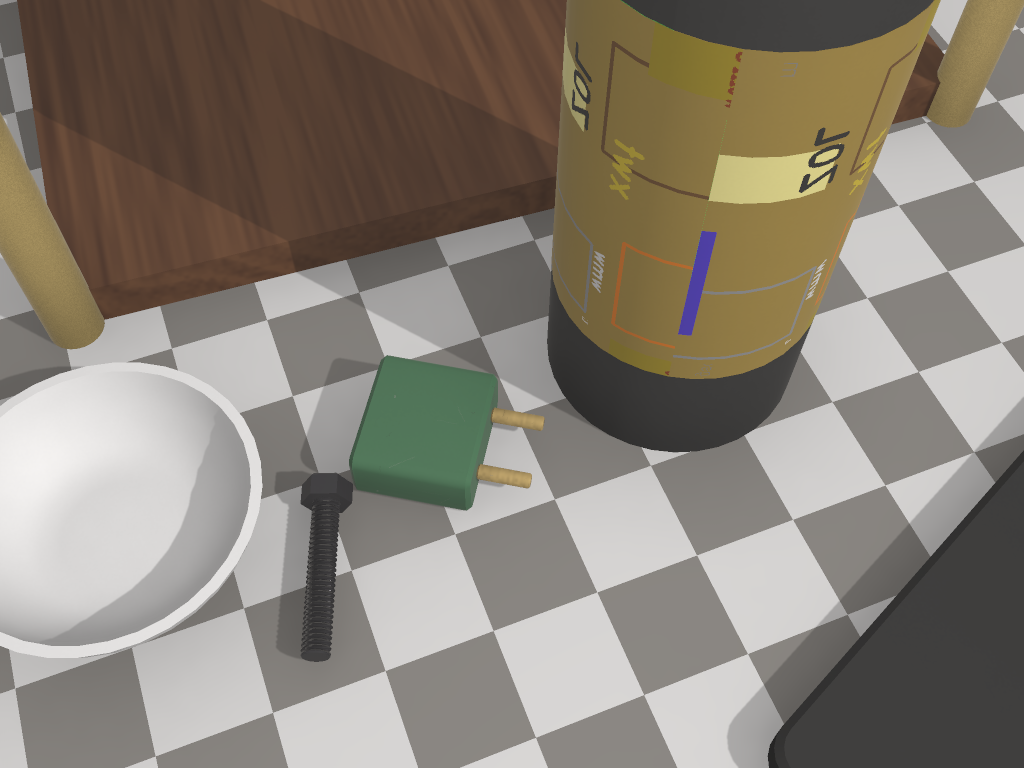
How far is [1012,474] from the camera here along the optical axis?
0.316 meters

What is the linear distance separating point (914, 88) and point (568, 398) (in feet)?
0.561

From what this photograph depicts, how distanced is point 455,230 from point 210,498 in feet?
0.398

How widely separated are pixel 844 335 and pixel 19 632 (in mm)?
251

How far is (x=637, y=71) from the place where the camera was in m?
0.222

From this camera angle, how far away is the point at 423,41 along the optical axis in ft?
1.326

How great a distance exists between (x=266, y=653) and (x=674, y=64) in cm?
18.3

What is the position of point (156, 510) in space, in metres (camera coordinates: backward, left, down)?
(-0.317, 0.100, 0.035)

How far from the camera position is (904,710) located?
0.280 meters

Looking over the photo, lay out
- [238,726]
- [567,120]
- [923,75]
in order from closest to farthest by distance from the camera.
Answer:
[567,120] < [238,726] < [923,75]

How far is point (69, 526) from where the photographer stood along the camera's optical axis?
0.314 meters

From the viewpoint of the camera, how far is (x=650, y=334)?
0.286 m

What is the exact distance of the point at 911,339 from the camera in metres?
0.355

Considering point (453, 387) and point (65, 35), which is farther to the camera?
point (65, 35)

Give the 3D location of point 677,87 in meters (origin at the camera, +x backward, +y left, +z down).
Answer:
(-0.219, -0.032, -0.057)

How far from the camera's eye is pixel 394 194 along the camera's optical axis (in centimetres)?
36.5

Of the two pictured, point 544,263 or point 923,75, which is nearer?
point 544,263
